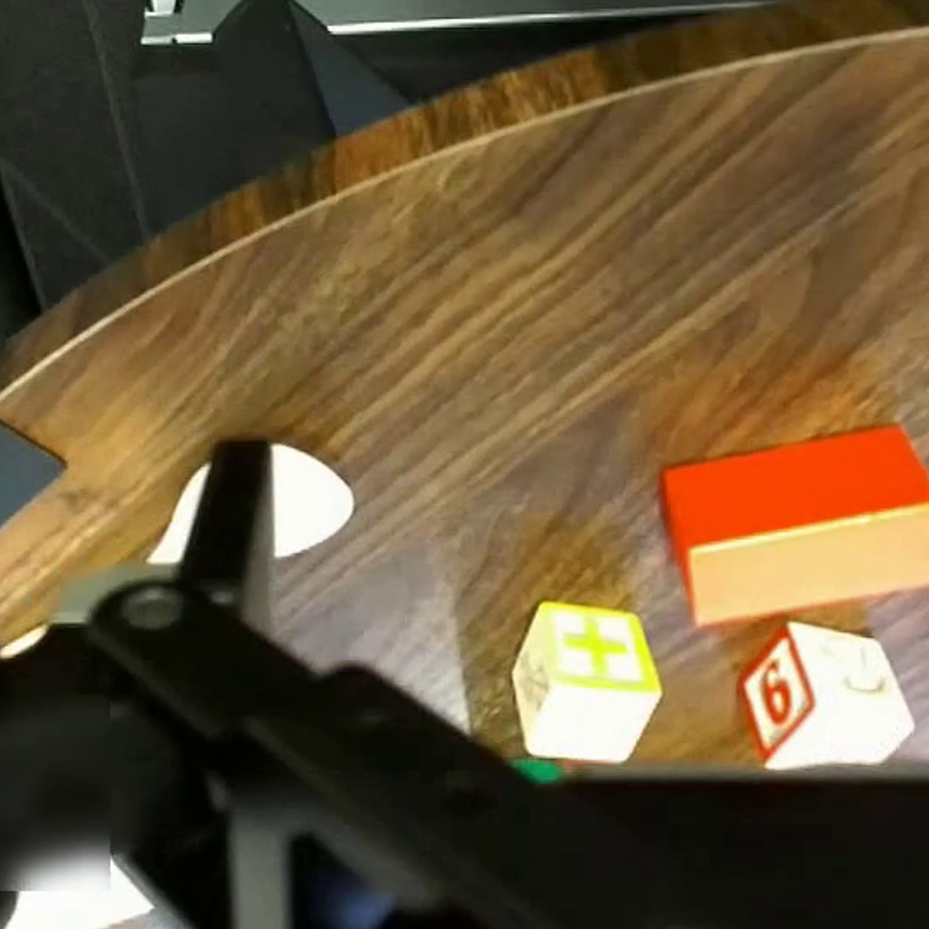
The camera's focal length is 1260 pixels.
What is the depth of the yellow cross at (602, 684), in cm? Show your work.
Physical span ≈ 4.2 cm
Endpoints: (512, 677), (661, 689)
Apparent span = √((661 − 512)² + (689 − 677)²) = 149 px
Depth = focal length × physical span / apparent span = 1260 × 4.2 / 149 = 35.5 cm
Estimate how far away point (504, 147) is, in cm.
26.3
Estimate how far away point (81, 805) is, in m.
0.115
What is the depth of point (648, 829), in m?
0.090
